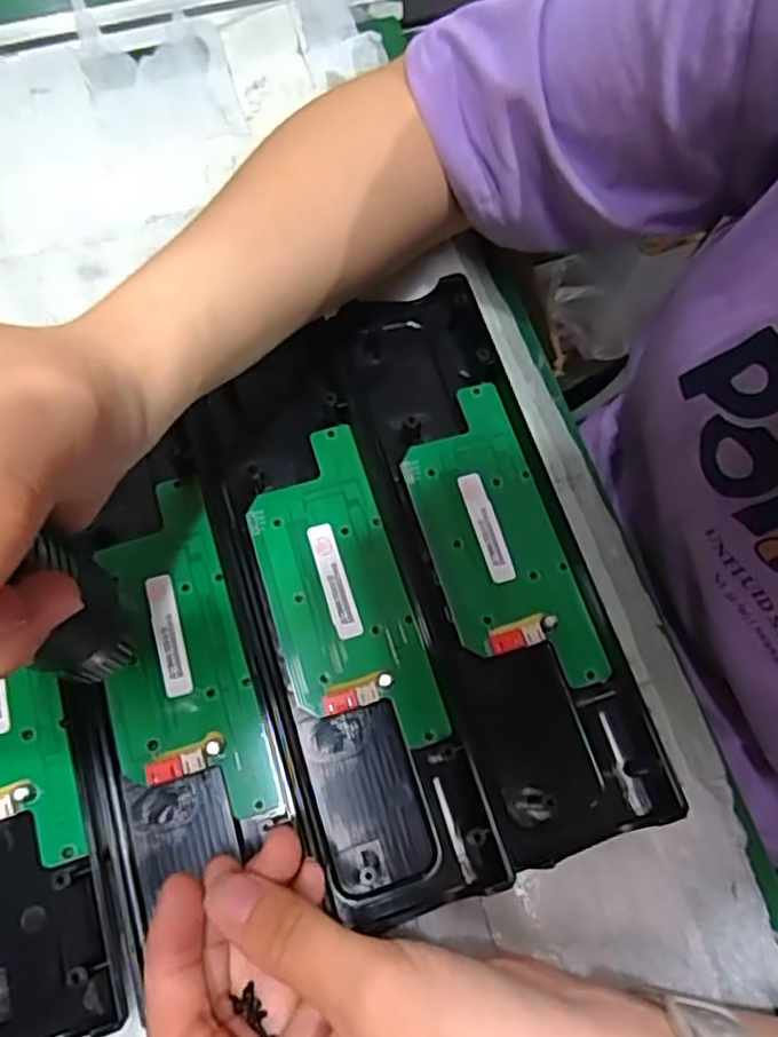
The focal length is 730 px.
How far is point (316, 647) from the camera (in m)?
0.29
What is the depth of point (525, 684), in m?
0.30
